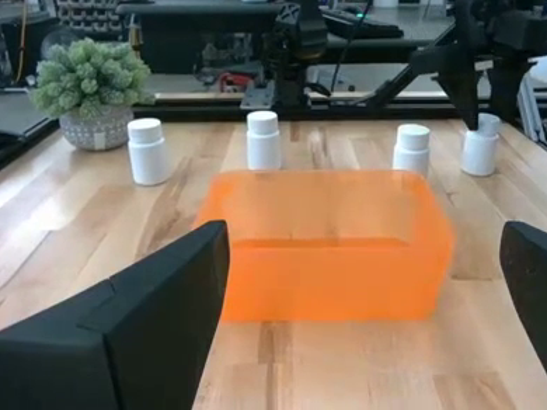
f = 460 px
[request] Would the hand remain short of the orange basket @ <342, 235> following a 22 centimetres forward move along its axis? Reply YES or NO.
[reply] YES
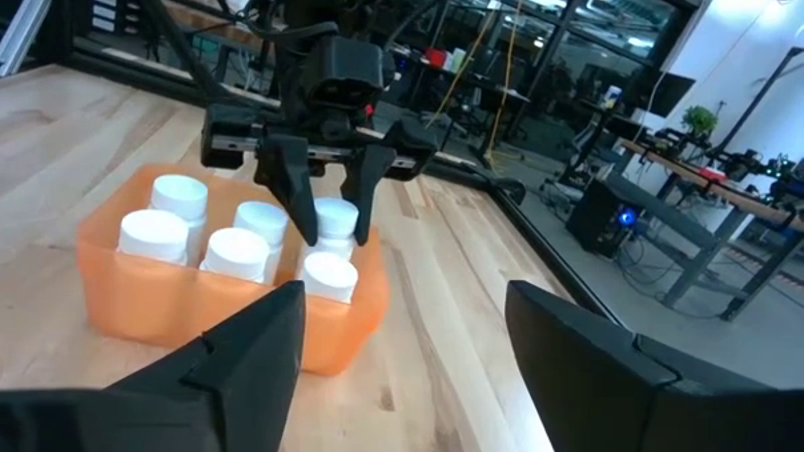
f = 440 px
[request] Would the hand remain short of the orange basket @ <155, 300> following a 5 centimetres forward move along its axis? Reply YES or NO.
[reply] YES
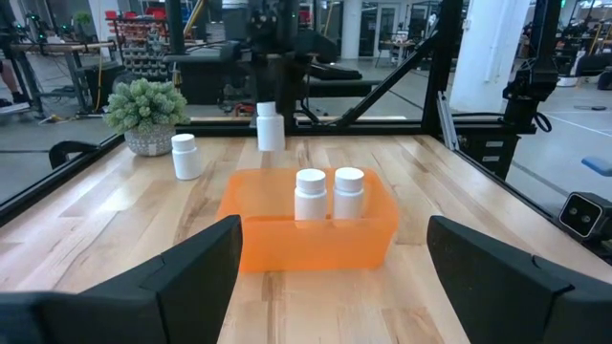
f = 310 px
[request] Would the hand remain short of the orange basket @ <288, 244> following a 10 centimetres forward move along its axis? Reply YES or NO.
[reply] YES
